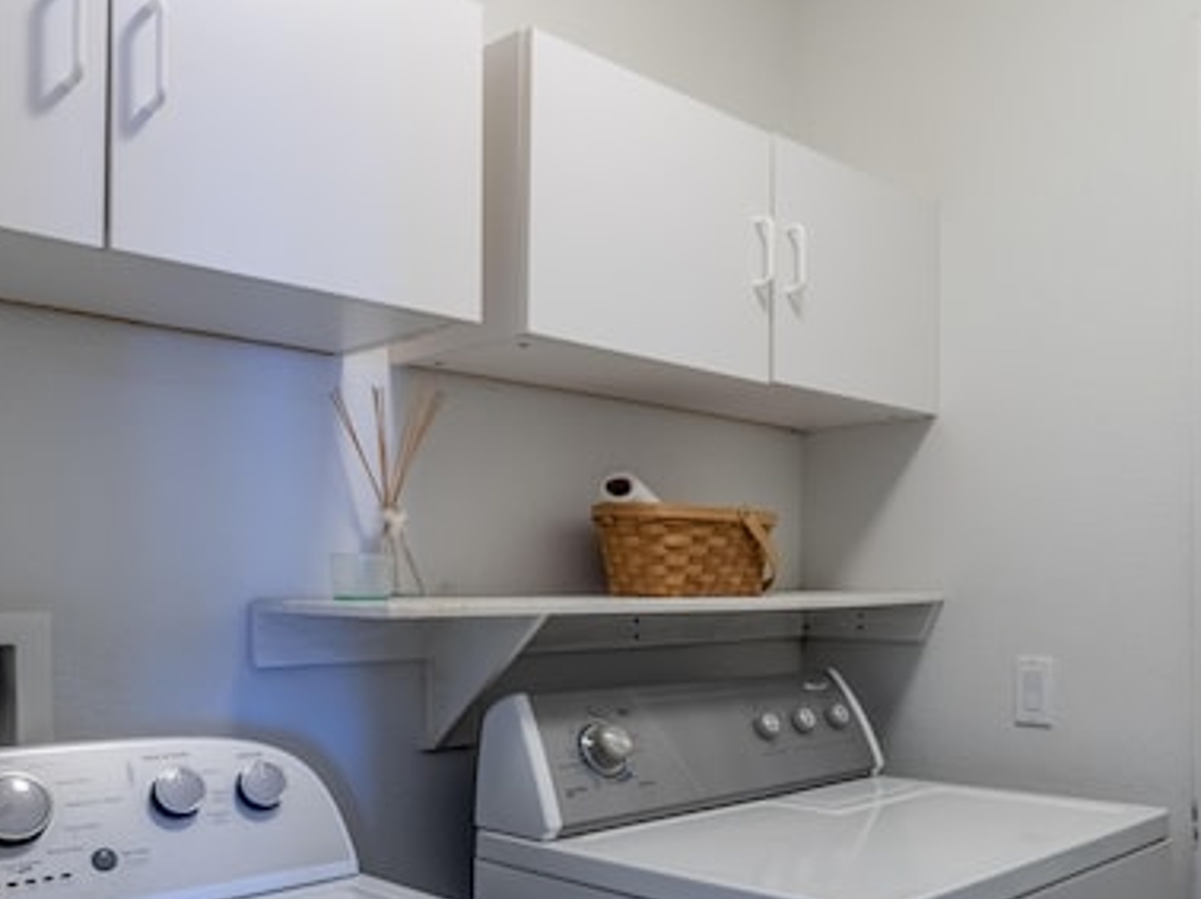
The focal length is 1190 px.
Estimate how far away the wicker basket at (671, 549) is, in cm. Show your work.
Opposite edges: (597, 551), (776, 551)
Real span ~ 26.8 cm
Apparent span = 776 - 597 = 179 px
Distance from the camera = focal length * real span / apparent span = 1190 * 26.8 / 179 = 178.2 cm
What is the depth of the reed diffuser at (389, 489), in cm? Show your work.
Opposite edges: (435, 389), (417, 594)
Real span ~ 29.4 cm
Apparent span = sqrt((435 - 417)**2 + (594 - 389)**2) = 206 px
Distance from the camera = focal length * real span / apparent span = 1190 * 29.4 / 206 = 169.8 cm
